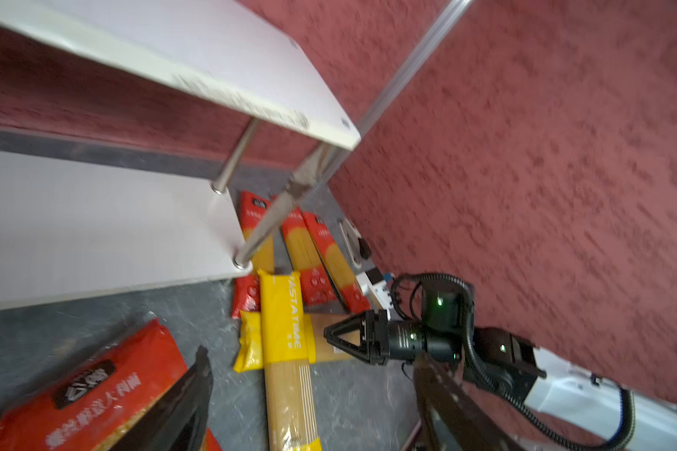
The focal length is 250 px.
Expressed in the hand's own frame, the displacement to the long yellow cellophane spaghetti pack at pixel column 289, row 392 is 3.3 cm left, 30.6 cm down and 18.1 cm forward.
